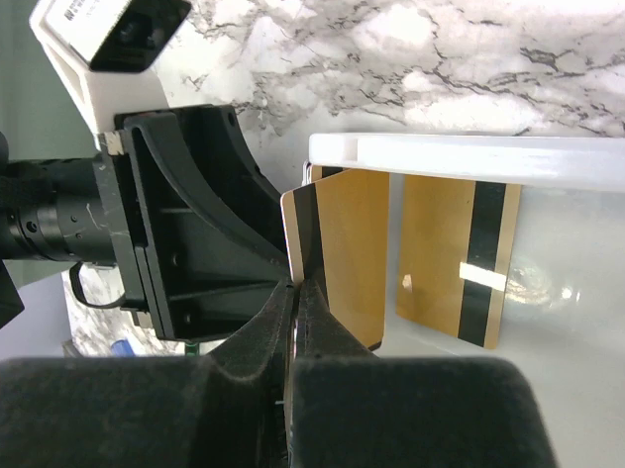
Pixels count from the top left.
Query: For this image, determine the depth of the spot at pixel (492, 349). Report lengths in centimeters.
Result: 18.3
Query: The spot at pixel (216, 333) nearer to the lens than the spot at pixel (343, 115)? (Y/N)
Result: Y
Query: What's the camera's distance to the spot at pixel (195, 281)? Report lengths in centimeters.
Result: 18.3
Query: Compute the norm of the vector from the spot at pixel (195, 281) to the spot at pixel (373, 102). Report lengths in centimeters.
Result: 12.6
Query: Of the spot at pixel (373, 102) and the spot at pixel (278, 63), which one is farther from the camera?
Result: spot at pixel (278, 63)
